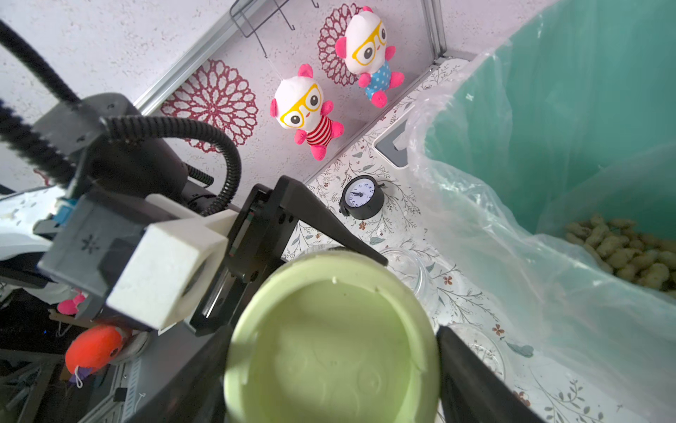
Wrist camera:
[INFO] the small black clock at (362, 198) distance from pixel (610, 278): 41.7 cm
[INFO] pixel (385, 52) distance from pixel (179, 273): 66.0 cm
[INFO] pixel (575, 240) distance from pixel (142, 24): 76.4 cm
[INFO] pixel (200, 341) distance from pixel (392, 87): 79.4 cm
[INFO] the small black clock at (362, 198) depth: 51.3 cm
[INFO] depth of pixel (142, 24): 44.6 cm
